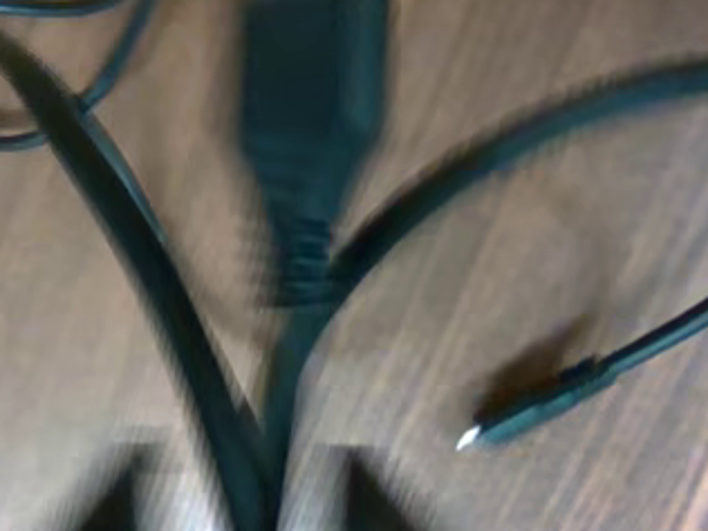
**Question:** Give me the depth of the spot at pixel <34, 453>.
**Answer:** 25.6 cm

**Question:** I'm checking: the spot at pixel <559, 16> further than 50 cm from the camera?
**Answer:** no

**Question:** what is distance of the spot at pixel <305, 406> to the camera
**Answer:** 23.6 cm

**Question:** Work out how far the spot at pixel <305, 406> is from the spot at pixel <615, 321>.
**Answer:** 9.5 cm

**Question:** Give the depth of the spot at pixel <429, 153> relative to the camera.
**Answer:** 22.5 cm

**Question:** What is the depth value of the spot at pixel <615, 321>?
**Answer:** 21.9 cm

